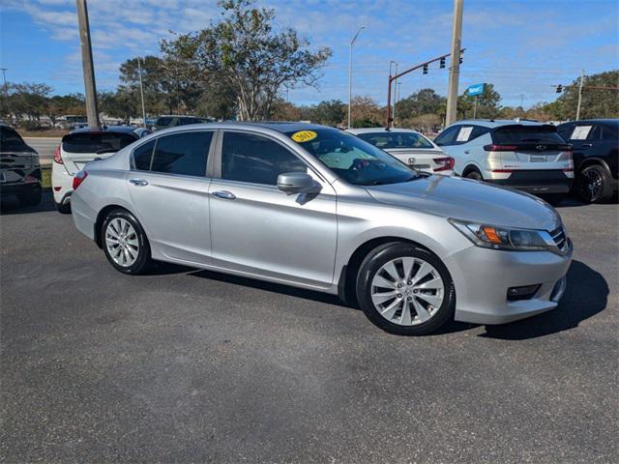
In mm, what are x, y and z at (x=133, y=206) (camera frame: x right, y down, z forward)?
(-1777, -259, 4742)

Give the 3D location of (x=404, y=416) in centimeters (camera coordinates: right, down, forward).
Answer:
(54, 104, 264)

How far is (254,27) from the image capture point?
19234mm

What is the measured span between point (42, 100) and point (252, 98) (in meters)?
60.4

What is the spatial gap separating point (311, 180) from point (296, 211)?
29cm

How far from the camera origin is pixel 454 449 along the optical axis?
2365 mm

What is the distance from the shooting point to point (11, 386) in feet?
9.78

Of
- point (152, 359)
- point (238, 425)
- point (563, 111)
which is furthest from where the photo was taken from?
point (563, 111)

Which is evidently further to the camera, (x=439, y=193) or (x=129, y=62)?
(x=129, y=62)

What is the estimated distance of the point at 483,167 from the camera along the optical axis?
8438mm

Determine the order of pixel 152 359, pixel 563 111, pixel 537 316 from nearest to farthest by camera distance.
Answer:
1. pixel 152 359
2. pixel 537 316
3. pixel 563 111

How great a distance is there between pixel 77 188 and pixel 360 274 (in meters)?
3.56

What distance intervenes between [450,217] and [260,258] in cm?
163

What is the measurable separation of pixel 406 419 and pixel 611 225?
253 inches

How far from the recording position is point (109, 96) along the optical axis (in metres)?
68.4

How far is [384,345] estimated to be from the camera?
345 centimetres

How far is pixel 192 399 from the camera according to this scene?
2.81 m

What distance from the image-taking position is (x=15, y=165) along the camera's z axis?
8.18 m

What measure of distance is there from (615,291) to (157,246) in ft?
14.8

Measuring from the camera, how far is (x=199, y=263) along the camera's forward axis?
446 centimetres

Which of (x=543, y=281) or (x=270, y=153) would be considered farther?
(x=270, y=153)

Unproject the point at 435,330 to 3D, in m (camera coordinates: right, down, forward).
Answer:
(0.96, 0.75, 3.56)

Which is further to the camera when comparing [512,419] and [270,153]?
[270,153]
